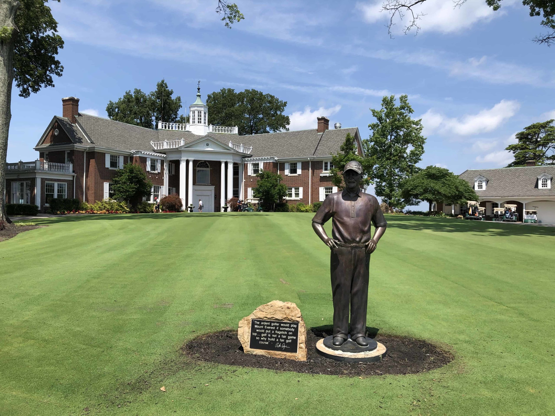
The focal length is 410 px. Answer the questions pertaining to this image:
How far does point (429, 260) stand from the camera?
12367 millimetres

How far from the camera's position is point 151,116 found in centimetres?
6656

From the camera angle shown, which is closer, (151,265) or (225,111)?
(151,265)

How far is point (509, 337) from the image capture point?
6.19m

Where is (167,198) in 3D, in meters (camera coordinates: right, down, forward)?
(-11.16, -1.00, 41.59)

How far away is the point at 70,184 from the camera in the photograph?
3903 cm

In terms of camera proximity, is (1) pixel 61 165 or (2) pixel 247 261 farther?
(1) pixel 61 165

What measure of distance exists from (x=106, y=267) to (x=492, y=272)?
10.0 metres

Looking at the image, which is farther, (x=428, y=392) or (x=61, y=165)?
(x=61, y=165)

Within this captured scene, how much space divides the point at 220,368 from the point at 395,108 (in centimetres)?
4884

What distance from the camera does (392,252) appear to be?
13789mm

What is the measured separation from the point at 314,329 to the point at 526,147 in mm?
68793

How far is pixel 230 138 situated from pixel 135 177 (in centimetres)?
1628

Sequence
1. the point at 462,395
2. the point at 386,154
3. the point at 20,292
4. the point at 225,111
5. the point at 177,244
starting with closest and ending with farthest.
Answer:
the point at 462,395
the point at 20,292
the point at 177,244
the point at 386,154
the point at 225,111

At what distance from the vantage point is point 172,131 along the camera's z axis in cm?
5103

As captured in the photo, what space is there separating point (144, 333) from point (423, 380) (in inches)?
157

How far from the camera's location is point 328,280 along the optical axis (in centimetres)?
992

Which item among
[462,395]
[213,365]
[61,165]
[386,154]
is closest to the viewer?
[462,395]

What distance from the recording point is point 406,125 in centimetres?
4894

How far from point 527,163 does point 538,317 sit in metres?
57.8

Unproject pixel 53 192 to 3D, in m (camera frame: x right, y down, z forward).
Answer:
(-20.63, -1.47, 37.88)

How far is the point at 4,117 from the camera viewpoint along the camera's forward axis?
63.8ft

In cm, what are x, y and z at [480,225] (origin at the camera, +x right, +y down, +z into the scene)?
(1209, 106, 2441)
